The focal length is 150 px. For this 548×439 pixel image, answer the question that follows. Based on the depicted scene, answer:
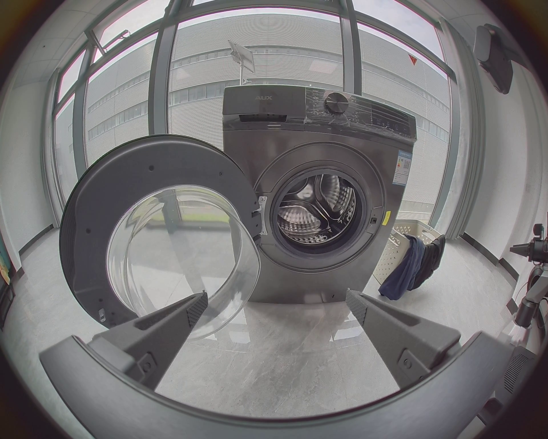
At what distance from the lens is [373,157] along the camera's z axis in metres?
0.360

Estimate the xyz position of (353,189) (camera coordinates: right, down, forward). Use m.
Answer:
(0.247, -0.090, 0.419)

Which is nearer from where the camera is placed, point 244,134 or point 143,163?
point 143,163

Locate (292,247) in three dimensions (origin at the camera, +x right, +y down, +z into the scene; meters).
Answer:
(0.065, 0.100, 0.511)

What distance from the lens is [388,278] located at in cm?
60.9

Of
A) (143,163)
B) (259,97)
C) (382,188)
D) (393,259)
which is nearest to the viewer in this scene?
(143,163)

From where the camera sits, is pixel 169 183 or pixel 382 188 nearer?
pixel 169 183

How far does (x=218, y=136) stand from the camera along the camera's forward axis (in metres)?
1.014

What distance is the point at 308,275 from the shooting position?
0.557m

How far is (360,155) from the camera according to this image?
36.0 cm

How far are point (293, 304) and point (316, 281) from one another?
0.191 metres

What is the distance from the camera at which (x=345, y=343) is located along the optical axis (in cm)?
46.6

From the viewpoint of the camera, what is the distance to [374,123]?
31.2 centimetres

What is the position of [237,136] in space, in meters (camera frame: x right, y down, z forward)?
(-0.094, -0.216, 0.354)

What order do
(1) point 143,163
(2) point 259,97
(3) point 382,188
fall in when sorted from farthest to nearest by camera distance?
(3) point 382,188, (2) point 259,97, (1) point 143,163

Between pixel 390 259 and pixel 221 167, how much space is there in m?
0.891

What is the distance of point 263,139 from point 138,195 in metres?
0.305

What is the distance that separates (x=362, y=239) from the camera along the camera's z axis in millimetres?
486

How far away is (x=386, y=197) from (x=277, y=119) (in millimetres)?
412

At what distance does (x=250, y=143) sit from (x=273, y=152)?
0.066 metres

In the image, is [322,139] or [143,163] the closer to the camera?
[143,163]

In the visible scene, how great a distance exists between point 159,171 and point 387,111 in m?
0.559

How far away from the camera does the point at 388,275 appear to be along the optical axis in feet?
2.216
